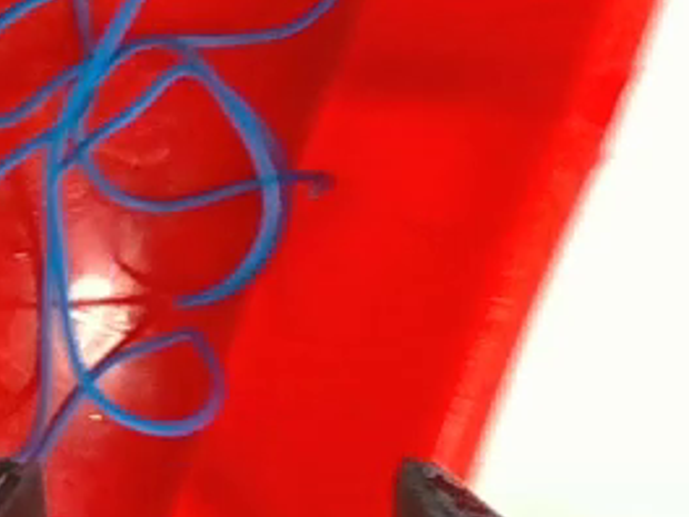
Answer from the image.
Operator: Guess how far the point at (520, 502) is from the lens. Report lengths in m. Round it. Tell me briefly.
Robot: The camera is 0.28 m from the point at (520, 502).
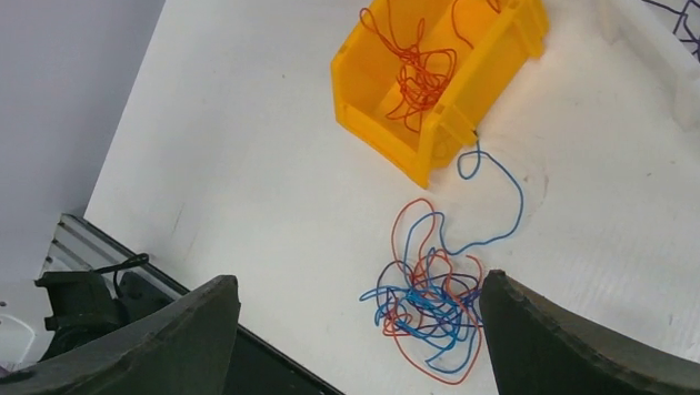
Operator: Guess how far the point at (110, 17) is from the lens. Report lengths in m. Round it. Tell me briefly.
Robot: The camera is 0.71 m from the point at (110, 17).
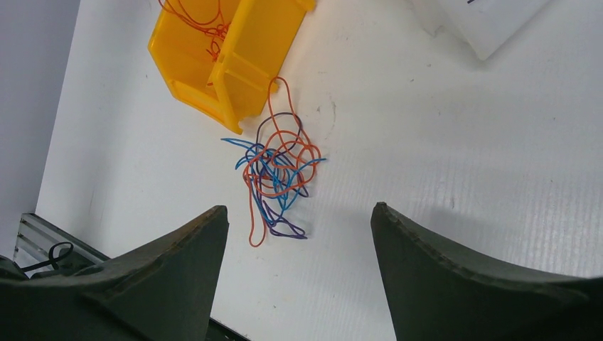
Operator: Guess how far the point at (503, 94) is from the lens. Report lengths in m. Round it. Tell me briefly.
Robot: The camera is 0.21 m from the point at (503, 94).
